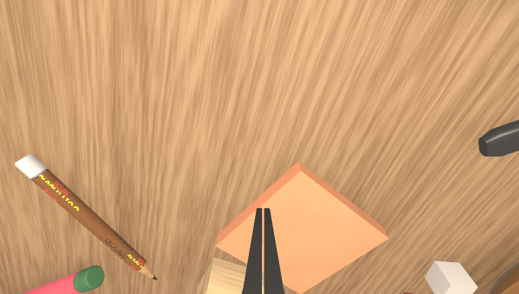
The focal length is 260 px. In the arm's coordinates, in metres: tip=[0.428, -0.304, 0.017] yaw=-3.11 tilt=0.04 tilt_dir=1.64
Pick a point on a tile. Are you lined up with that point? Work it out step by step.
Tile: at (305, 229)
Spot straight below the gripper: (263, 186)
Offset right in the image ≈ 0.025 m
Offset up in the image ≈ -0.024 m
Image right, in the arm's axes = (cos(yaw), sin(yaw)) = (cos(-3.11), sin(-3.11)) = (-1.000, -0.032)
Image up, in the arm's axes = (-sin(yaw), cos(yaw)) = (0.032, -1.000)
Move = offset right * image right + offset up * image up = 0.025 * (-1.000, -0.032) + (-0.024) * (0.032, -1.000) = (-0.026, 0.023) m
Goal = tip + move = (0.428, -0.304) + (-0.026, 0.023) = (0.402, -0.281) m
Distance to move = sqrt((-0.026)^2 + 0.023^2) = 0.035 m
Lined up (within 0.02 m)? 0.035 >= 0.02, so no
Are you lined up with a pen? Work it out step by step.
Pen: at (82, 213)
Spot straight below the gripper: (263, 186)
Offset right in the image ≈ -0.108 m
Offset up in the image ≈ -0.015 m
Image right, in the arm's axes = (cos(yaw), sin(yaw)) = (cos(-3.11), sin(-3.11)) = (-1.000, -0.032)
Image up, in the arm's axes = (-sin(yaw), cos(yaw)) = (0.032, -1.000)
Move = offset right * image right + offset up * image up = -0.108 * (-1.000, -0.032) + (-0.015) * (0.032, -1.000) = (0.108, 0.018) m
Goal = tip + move = (0.428, -0.304) + (0.108, 0.018) = (0.536, -0.286) m
Distance to move = sqrt(0.108^2 + 0.018^2) = 0.109 m
Lined up (within 0.02 m)? 0.109 >= 0.02, so no
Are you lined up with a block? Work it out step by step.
Block: at (450, 278)
Spot straight below the gripper: (263, 186)
Offset right in the image ≈ 0.123 m
Offset up in the image ≈ -0.064 m
Image right, in the arm's axes = (cos(yaw), sin(yaw)) = (cos(-3.11), sin(-3.11)) = (-1.000, -0.032)
Image up, in the arm's axes = (-sin(yaw), cos(yaw)) = (0.032, -1.000)
Move = offset right * image right + offset up * image up = 0.123 * (-1.000, -0.032) + (-0.064) * (0.032, -1.000) = (-0.125, 0.060) m
Goal = tip + move = (0.428, -0.304) + (-0.125, 0.060) = (0.303, -0.244) m
Distance to move = sqrt((-0.125)^2 + 0.060^2) = 0.139 m
Lined up (within 0.02 m)? 0.139 >= 0.02, so no
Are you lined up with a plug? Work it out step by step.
Plug: at (500, 140)
Spot straight below the gripper: (263, 186)
Offset right in the image ≈ 0.115 m
Offset up in the image ≈ 0.035 m
Image right, in the arm's axes = (cos(yaw), sin(yaw)) = (cos(-3.11), sin(-3.11)) = (-1.000, -0.032)
Image up, in the arm's axes = (-sin(yaw), cos(yaw)) = (0.032, -1.000)
Move = offset right * image right + offset up * image up = 0.115 * (-1.000, -0.032) + 0.035 * (0.032, -1.000) = (-0.114, -0.039) m
Goal = tip + move = (0.428, -0.304) + (-0.114, -0.039) = (0.314, -0.343) m
Distance to move = sqrt((-0.114)^2 + (-0.039)^2) = 0.120 m
Lined up (within 0.02 m)? 0.120 >= 0.02, so no
